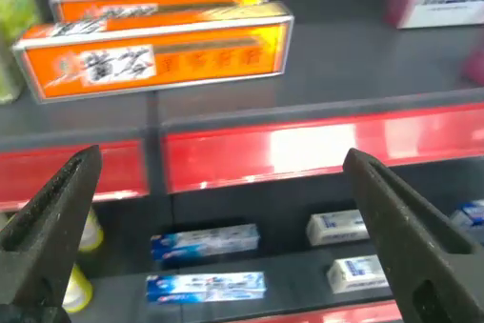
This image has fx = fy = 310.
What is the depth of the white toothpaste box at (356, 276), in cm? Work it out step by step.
Actual span ≈ 5.7 cm
Endpoints: (354, 257), (358, 290)
Span in the image = √((358 − 354)² + (290 − 257)²) = 33 px
Distance from the camera = focal length × actual span ÷ span in the image = 310 × 5.7 ÷ 33 = 53.5 cm
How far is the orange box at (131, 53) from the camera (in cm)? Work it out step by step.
Actual span ≈ 19.4 cm
Endpoints: (22, 65), (290, 36)
Span in the image = √((290 − 22)² + (65 − 36)²) = 270 px
Distance from the camera = focal length × actual span ÷ span in the image = 310 × 19.4 ÷ 270 = 22.3 cm
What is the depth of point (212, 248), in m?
0.604
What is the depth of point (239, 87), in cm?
24.3
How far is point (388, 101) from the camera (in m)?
0.222
